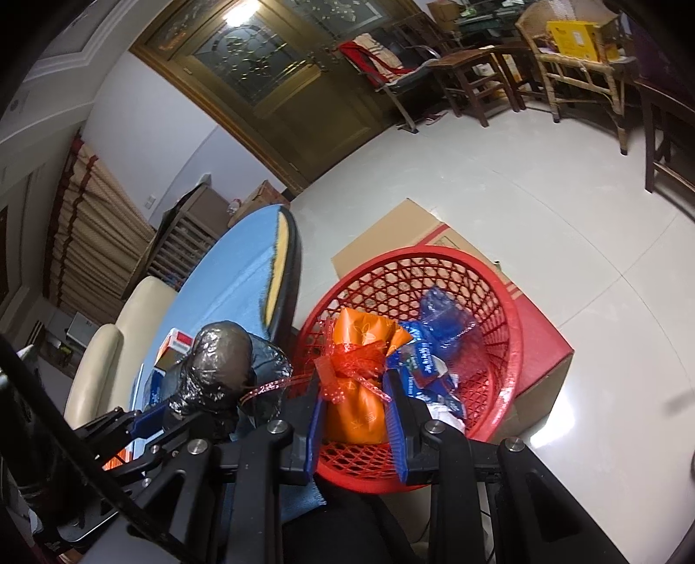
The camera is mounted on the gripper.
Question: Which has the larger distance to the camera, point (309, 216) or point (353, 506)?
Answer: point (309, 216)

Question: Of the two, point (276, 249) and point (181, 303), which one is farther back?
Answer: point (181, 303)

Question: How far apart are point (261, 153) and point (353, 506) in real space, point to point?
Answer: ~269.2 centimeters

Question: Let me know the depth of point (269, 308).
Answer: ~29.4 centimeters

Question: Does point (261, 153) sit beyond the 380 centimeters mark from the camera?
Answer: no

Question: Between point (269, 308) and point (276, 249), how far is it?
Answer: ~12.7 centimeters

